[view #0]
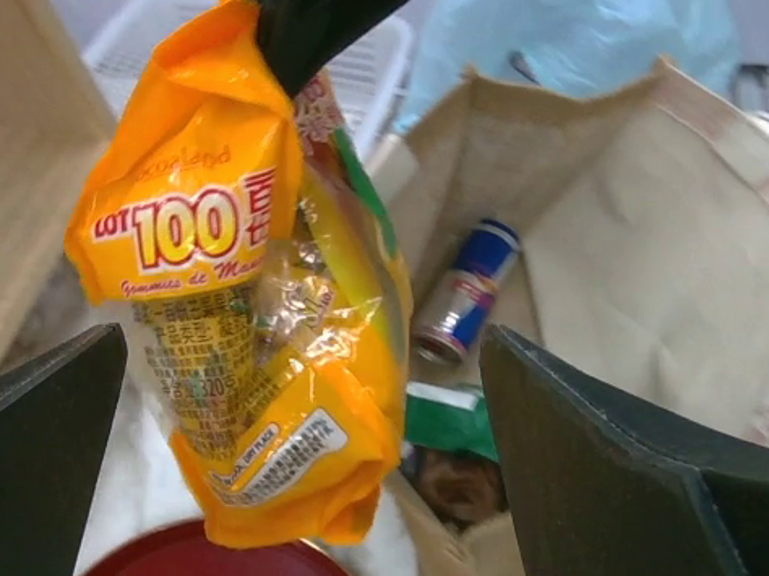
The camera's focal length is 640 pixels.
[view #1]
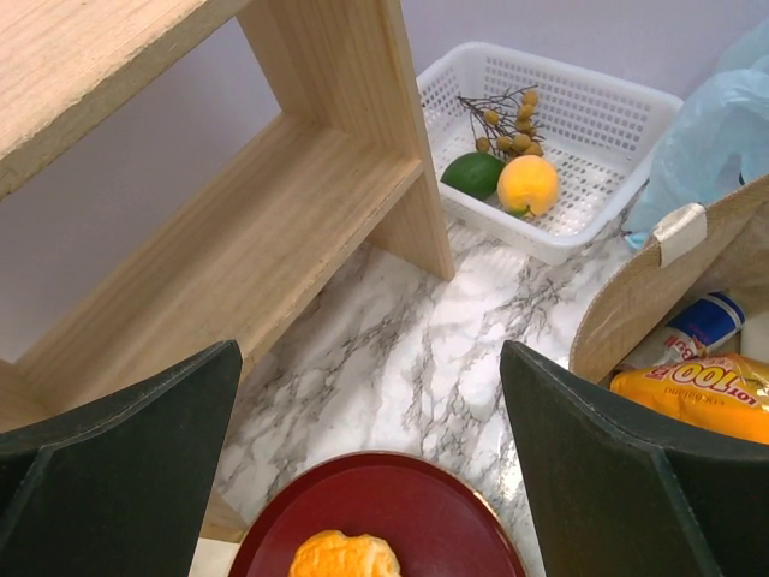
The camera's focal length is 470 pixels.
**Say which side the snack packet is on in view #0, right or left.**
left

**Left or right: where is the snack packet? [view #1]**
right

